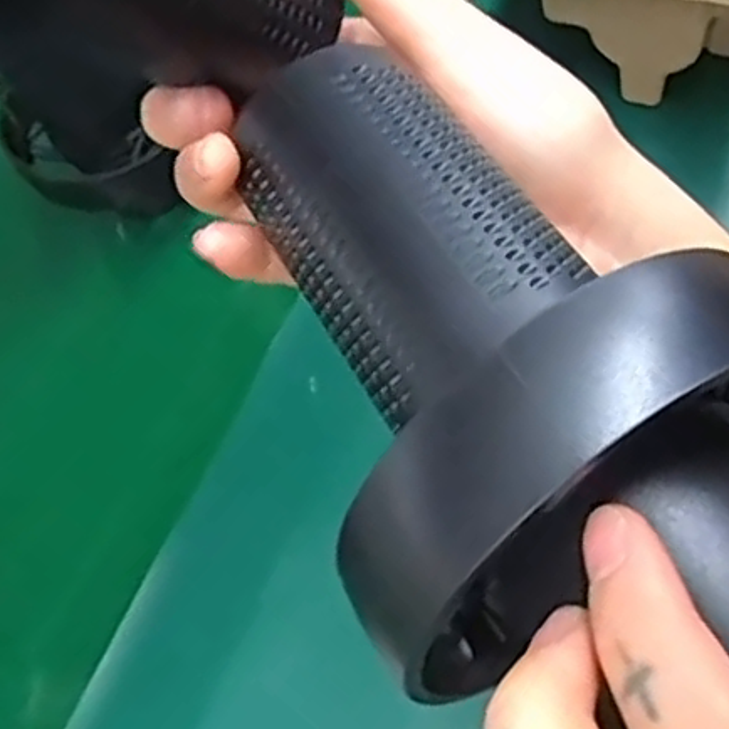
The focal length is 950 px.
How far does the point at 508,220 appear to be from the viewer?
0.19 m

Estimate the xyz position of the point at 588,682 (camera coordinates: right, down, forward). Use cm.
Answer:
(3.2, 4.4, 13.5)

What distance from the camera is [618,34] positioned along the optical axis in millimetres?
451

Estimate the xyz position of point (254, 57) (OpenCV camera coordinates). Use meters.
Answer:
(-0.026, -0.077, 0.241)

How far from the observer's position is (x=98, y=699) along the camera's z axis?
1.429ft

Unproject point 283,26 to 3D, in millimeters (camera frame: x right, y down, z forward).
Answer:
(-19, -84, 237)

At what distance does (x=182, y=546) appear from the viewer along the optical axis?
43.8 centimetres

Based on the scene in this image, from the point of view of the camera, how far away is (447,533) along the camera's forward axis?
0.16 meters

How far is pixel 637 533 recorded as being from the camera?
14.4cm

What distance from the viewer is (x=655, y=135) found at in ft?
1.65

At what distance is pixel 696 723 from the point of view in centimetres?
12.1

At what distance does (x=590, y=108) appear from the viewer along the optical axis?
0.25 metres
